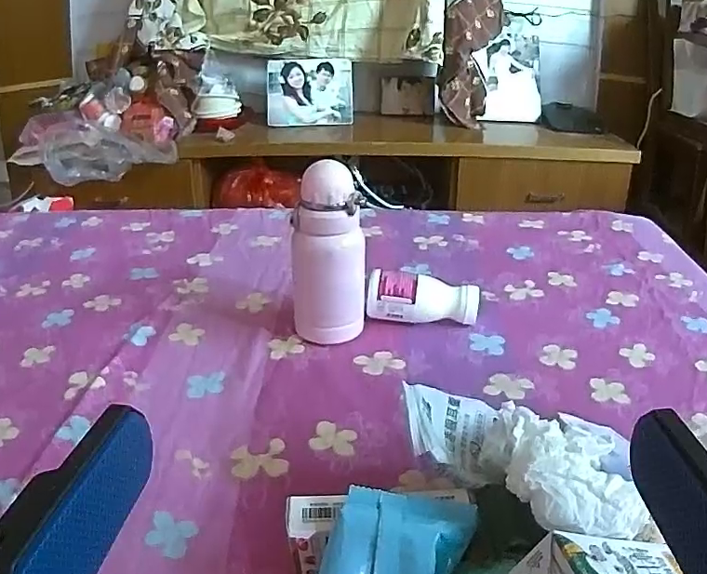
> Could you tell me how far apart the spot at (593, 17) and the spot at (124, 116) really are? In meters, please. Return JSON.
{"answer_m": 1.47}
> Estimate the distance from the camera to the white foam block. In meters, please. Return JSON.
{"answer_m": null}
> Locate the white bottle and estimate the distance from the camera (meters). Return JSON.
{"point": [423, 298], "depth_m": 0.53}
> depth from camera for the pink thermos
In meters, please. Return JSON.
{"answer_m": 0.49}
